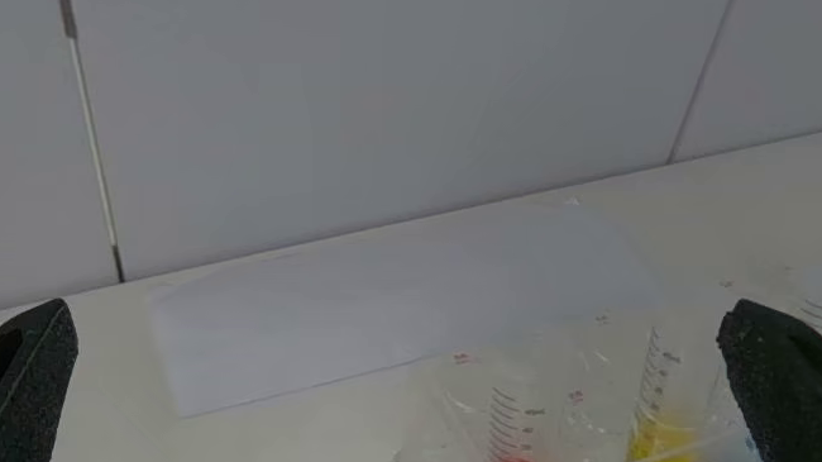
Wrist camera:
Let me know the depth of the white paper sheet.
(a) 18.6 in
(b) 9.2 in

(a) 18.6 in

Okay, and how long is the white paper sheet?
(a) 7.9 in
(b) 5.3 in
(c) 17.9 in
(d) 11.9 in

(d) 11.9 in

